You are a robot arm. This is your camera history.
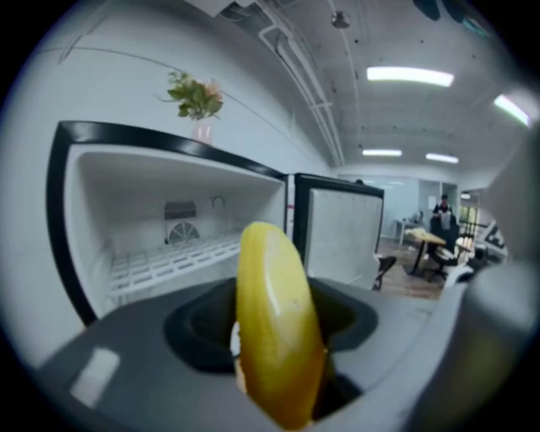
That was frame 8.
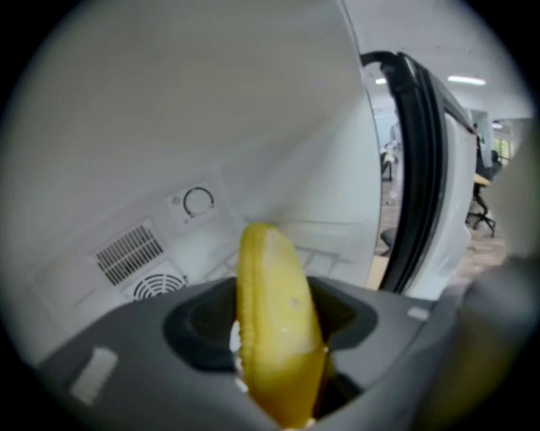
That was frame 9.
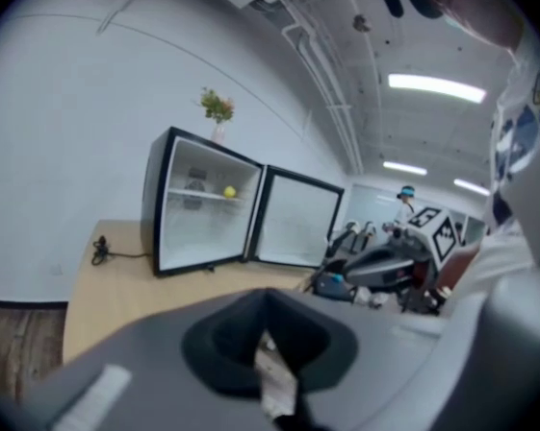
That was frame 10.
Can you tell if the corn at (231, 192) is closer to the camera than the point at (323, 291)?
yes
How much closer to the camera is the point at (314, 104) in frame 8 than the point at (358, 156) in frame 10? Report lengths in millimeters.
1708 millimeters
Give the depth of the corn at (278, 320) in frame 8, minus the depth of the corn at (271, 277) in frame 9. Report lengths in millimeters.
-34 millimeters
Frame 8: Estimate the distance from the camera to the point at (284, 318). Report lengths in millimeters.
63 millimeters
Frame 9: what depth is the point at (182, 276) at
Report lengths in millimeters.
141 millimeters
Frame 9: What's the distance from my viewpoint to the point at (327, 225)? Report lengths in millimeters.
130 millimeters
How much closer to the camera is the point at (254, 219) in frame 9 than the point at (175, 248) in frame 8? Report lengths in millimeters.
38 millimeters
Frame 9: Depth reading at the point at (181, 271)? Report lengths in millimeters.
141 millimeters
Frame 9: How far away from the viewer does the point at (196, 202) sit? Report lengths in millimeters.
161 millimeters
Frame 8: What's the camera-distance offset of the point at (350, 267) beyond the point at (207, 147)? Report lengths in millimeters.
260 millimeters
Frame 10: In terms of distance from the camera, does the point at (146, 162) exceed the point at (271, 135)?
no
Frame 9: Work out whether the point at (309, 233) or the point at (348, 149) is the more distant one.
the point at (309, 233)
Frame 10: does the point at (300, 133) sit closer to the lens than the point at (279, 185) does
no
